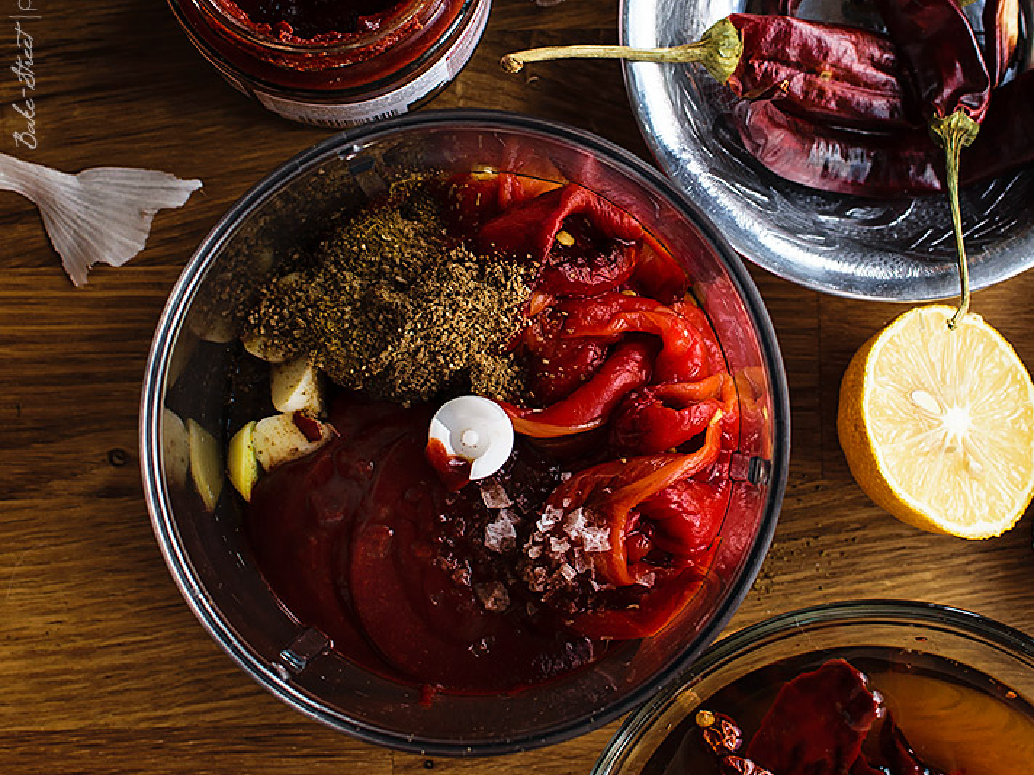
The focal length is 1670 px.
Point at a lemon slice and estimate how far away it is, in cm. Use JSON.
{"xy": [943, 424], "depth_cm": 41.2}
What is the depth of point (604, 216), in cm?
39.7
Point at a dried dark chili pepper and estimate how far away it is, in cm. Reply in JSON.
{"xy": [908, 9], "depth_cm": 41.1}
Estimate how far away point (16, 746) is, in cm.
43.3
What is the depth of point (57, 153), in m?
0.43
